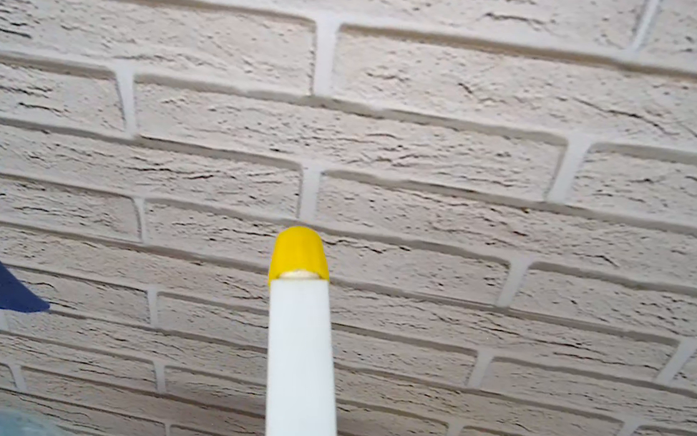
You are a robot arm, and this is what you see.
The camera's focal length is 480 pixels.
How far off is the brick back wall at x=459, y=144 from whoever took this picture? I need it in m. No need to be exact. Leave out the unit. 0.33
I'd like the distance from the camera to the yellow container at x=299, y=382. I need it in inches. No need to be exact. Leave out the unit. 4
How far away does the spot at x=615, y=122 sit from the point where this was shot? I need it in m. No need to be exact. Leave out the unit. 0.32
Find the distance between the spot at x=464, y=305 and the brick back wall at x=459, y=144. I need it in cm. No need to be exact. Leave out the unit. 13
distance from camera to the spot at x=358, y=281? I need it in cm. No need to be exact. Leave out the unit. 39
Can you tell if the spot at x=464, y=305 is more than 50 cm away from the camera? no
